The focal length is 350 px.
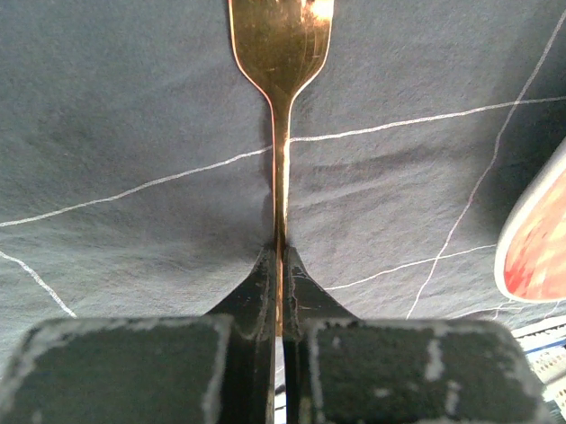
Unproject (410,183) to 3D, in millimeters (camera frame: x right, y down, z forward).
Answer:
(51, -11, 139)

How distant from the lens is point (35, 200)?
0.094m

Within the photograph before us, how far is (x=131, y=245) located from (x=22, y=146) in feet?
0.145

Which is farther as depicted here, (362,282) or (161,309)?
(362,282)

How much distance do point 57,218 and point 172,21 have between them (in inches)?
2.54

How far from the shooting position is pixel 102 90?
8.0cm

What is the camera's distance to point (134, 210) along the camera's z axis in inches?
4.17

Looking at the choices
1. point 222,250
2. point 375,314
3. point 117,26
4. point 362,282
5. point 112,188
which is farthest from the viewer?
point 375,314

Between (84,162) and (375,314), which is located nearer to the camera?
(84,162)

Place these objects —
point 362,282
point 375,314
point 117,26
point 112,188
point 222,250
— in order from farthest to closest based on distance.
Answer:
point 375,314, point 362,282, point 222,250, point 112,188, point 117,26

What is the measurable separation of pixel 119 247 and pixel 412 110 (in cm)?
10.6

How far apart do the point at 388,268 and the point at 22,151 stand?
162 millimetres

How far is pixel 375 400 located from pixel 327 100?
3.41 inches

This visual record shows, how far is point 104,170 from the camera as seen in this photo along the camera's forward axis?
3.68 inches

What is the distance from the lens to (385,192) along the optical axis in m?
0.138

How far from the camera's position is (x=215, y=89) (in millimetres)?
88

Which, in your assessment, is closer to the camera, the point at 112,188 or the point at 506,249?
the point at 112,188

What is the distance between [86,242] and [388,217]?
115 mm

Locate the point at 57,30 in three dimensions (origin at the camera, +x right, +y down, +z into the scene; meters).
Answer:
(-0.046, -0.037, 0.070)

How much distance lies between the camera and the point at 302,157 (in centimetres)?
11.4

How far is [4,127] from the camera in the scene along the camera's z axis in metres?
0.079

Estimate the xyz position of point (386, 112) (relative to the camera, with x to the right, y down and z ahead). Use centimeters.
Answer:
(3.3, -3.1, 11.0)

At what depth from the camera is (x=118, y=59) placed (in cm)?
7.7
